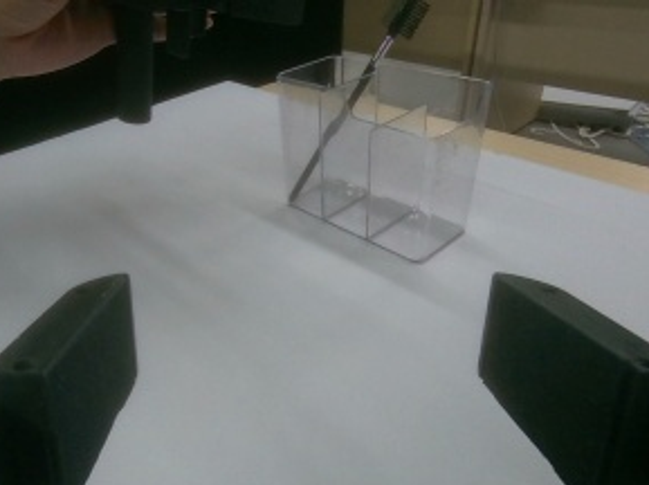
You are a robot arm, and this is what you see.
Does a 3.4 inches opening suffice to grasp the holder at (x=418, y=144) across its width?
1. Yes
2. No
2.
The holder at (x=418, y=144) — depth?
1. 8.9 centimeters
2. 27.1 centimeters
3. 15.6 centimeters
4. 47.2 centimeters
2.
